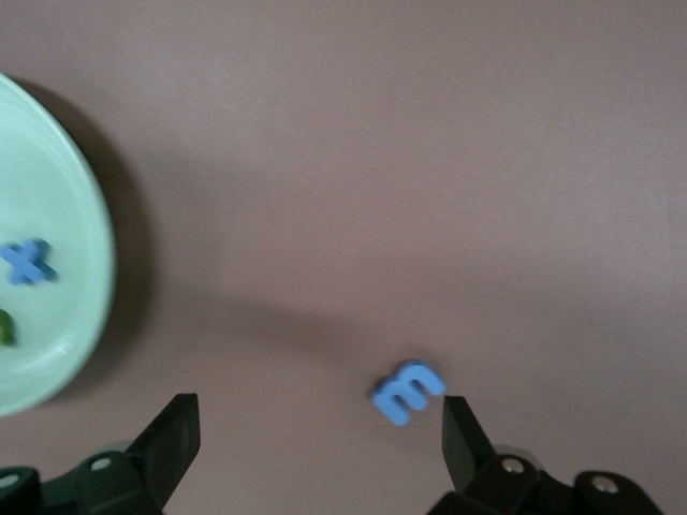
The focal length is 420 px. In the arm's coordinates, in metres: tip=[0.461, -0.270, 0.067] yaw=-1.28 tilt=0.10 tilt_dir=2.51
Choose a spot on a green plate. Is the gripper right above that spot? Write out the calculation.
Green plate: pixel (50, 195)
Where the gripper would land: (338, 352)
Gap right in the image: about -0.159 m
Gap up in the image: about 0.092 m
Image right, in the arm's axes = (cos(yaw), sin(yaw)) = (cos(-1.28), sin(-1.28)) = (0.287, -0.958)
Image up, in the arm's axes = (-sin(yaw), cos(yaw)) = (0.958, 0.287)
Move = gap right * image right + gap up * image up = -0.159 * (0.287, -0.958) + 0.092 * (0.958, 0.287) = (0.043, 0.179) m
Target = tip + move = (0.461, -0.270) + (0.043, 0.179) = (0.504, -0.091) m
Length of the move = sqrt(0.043^2 + 0.179^2) = 0.184 m
Lined up (within 0.02 m)? 0.184 >= 0.02, so no
